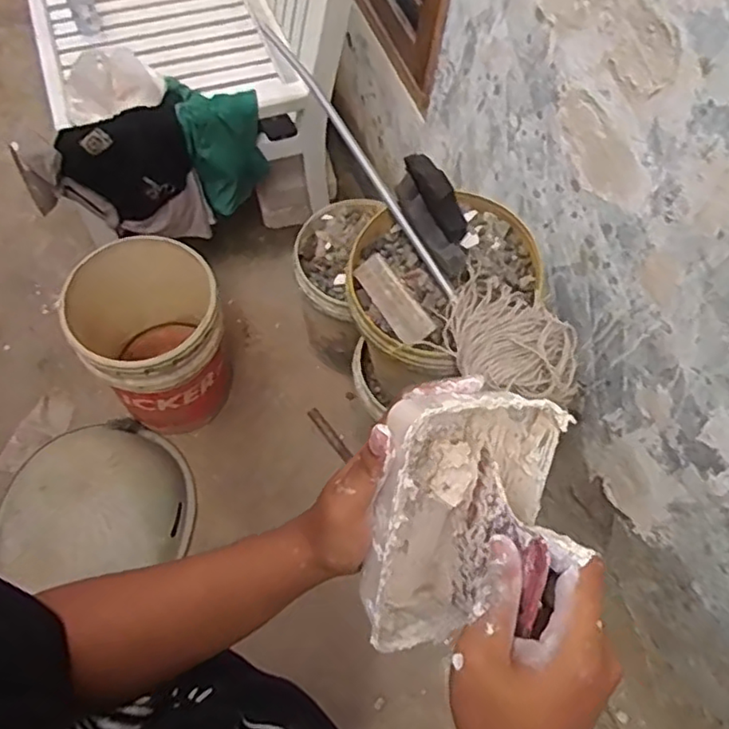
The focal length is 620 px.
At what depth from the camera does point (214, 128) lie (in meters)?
1.477

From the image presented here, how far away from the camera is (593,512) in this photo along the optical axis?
1.230 metres

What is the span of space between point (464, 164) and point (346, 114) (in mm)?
735

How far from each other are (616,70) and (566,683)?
2.634 feet

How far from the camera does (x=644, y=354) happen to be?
94.0 centimetres

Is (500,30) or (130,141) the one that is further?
(130,141)

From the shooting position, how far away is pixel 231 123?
1.485m

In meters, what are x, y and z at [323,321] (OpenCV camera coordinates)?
(-0.102, -0.106, 1.536)

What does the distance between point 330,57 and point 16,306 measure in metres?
1.157

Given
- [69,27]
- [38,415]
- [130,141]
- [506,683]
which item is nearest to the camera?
[506,683]

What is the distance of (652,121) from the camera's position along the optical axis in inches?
31.51

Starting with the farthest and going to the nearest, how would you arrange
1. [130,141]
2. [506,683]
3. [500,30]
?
1. [130,141]
2. [500,30]
3. [506,683]

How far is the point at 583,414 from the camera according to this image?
113.3 cm

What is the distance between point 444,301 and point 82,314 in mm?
934

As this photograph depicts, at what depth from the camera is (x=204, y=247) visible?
197.3cm

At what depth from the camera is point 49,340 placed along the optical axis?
172.8 centimetres

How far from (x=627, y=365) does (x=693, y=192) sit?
308mm

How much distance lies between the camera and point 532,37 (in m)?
0.989

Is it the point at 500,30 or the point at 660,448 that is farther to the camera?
the point at 500,30

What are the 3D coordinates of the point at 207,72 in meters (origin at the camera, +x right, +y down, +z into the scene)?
(-0.449, -0.835, 1.755)

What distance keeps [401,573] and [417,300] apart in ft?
1.988

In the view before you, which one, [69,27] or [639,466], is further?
[69,27]

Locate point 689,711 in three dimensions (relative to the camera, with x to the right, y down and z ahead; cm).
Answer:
(57.5, 61.4, 112.8)
